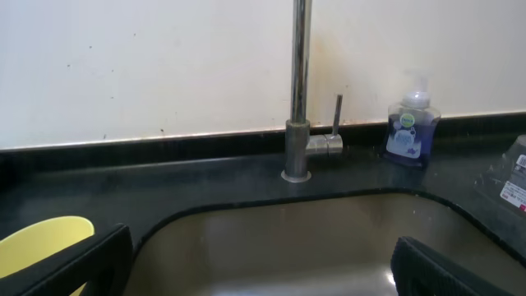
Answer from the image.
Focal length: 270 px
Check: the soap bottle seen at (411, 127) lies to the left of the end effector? no
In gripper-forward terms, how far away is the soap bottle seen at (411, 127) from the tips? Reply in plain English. The along-axis distance from the fingertips to the soap bottle seen at (411, 127) works out to 27.9 centimeters.
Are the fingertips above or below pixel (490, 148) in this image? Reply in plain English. In the image, the fingertips are below pixel (490, 148).
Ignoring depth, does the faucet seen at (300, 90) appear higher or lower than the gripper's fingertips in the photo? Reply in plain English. In the photo, the faucet seen at (300, 90) appears higher than the gripper's fingertips.
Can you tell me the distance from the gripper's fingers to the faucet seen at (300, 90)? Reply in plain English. Straight-line range from the fingertips to the faucet seen at (300, 90): 26.9 centimeters.
